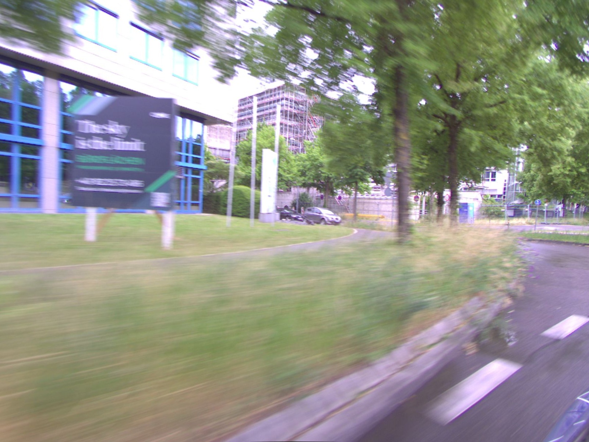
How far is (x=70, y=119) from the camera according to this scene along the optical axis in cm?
1006

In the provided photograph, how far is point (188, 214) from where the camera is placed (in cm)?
2244

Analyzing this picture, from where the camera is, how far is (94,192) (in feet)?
33.4

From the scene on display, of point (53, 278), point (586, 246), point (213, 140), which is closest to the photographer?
point (53, 278)

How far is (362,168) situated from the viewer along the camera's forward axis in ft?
86.9

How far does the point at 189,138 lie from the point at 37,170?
977 cm

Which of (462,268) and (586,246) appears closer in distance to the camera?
(462,268)

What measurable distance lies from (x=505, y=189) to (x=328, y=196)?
114 feet

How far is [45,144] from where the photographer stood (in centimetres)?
1762

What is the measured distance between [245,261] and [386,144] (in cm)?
428

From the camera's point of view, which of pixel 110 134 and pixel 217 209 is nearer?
pixel 110 134

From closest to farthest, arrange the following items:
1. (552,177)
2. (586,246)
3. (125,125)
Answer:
(125,125) < (586,246) < (552,177)

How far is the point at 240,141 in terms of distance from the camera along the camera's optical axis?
37.6 meters

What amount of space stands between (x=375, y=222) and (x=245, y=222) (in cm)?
1385

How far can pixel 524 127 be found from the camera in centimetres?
1538

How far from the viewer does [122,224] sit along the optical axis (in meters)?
13.9

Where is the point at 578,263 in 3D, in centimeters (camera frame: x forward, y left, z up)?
(1152, -896, -131)

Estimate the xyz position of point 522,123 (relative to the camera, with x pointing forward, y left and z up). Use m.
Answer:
(14.98, -9.38, 3.85)

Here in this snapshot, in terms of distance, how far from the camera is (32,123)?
1712 centimetres

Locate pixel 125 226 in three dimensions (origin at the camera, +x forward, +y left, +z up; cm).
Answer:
(1382, 638, -19)

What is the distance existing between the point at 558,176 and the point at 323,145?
59.1 feet

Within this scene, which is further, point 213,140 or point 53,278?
point 213,140

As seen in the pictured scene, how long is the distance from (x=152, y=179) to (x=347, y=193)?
41.1m
